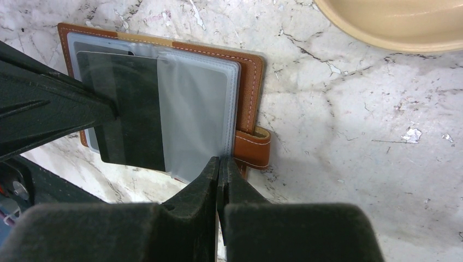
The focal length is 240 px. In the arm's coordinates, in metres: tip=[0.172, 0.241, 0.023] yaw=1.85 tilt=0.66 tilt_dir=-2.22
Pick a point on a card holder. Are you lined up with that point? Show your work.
Card holder: pixel (251, 146)
Where the gripper would land, going straight down: (231, 153)
Offset right in the picture ≈ 0.018 m
Offset up in the picture ≈ 0.013 m
Picture right, in the arm's axes = (cos(yaw), sin(yaw)) = (cos(1.85), sin(1.85)) = (-0.276, 0.961)
Picture up, in the arm's axes = (-sin(yaw), cos(yaw)) = (-0.961, -0.276)
Move = offset right × picture right + offset up × picture up = 0.018 × (-0.276, 0.961) + 0.013 × (-0.961, -0.276) = (-0.017, 0.014) m
Goal = tip + move = (0.172, 0.241) + (-0.017, 0.014) = (0.155, 0.255) m
Length of the move = √((-0.017)² + 0.014²) = 0.022 m
Lined up (within 0.02 m)? 0.022 ≥ 0.02, so no
